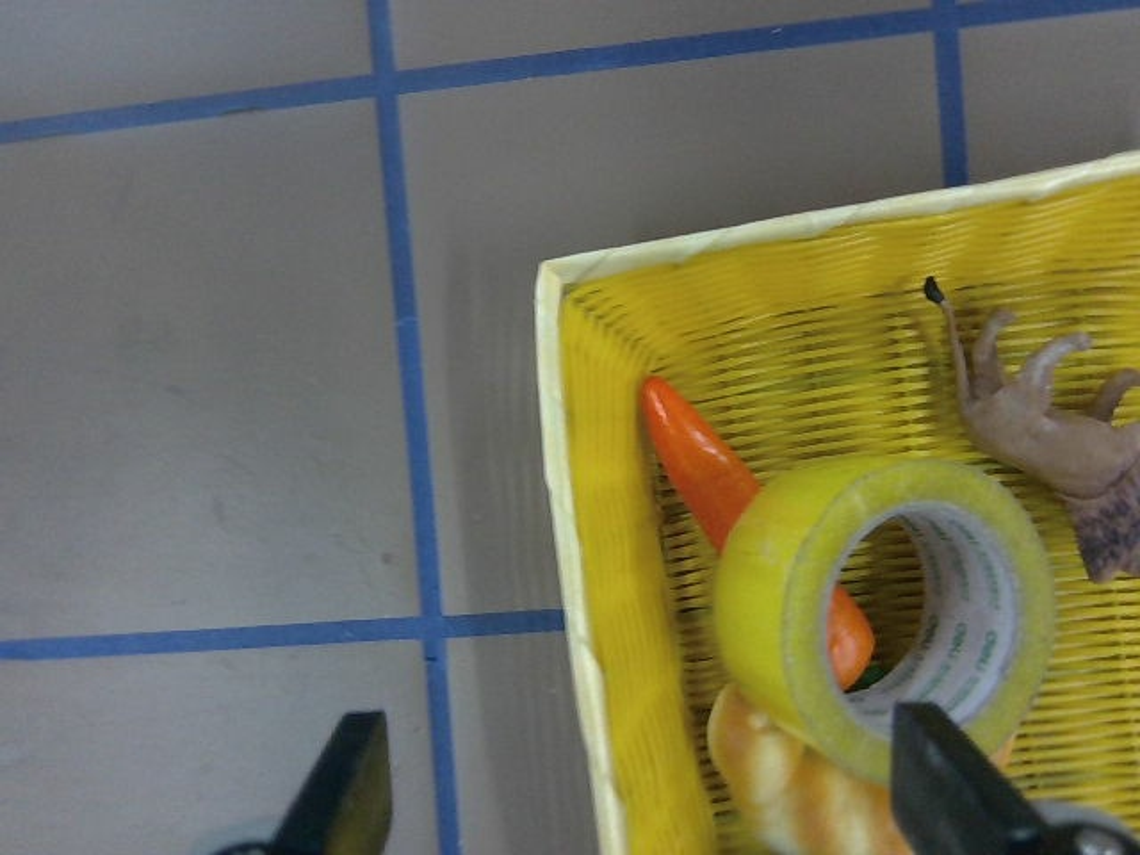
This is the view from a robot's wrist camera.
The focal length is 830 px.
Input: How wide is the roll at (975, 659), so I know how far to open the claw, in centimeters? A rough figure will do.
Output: From the image, the width of the roll at (975, 659) is estimated at 12cm.
